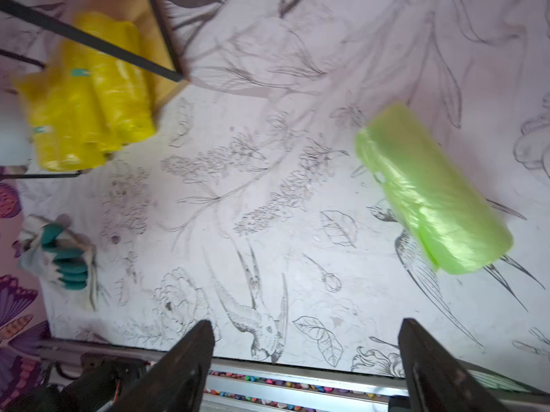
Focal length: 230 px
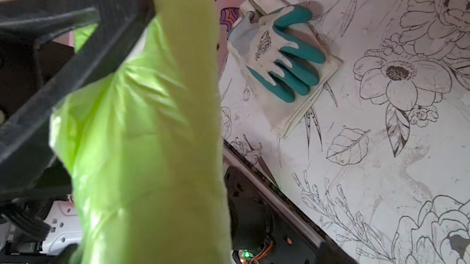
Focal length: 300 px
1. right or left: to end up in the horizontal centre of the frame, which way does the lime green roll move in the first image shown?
left
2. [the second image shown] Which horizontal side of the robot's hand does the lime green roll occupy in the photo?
left
